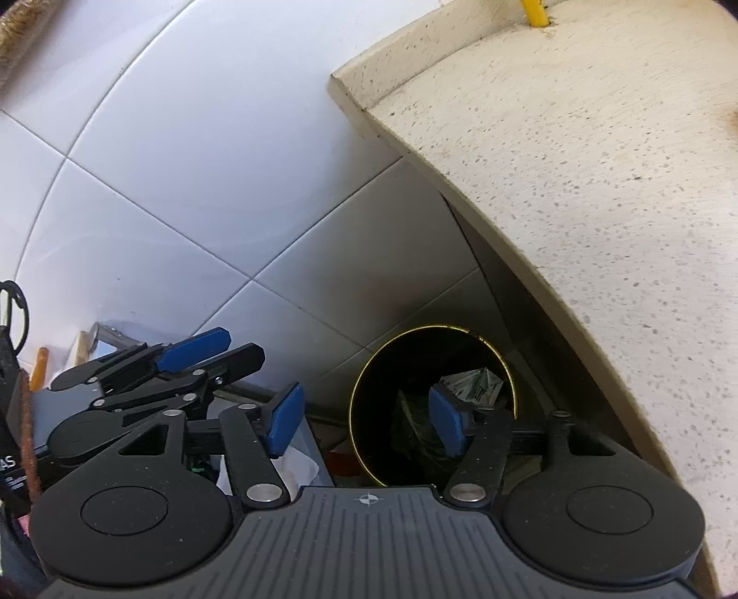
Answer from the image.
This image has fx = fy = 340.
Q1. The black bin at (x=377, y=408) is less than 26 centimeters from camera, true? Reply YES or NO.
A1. NO

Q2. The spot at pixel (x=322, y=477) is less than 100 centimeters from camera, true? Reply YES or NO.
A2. YES

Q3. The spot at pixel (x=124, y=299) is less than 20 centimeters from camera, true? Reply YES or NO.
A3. NO

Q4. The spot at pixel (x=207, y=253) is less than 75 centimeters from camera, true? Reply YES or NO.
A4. YES

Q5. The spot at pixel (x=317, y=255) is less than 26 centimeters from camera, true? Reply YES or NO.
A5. NO

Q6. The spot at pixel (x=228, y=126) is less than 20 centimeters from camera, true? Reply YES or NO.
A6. NO

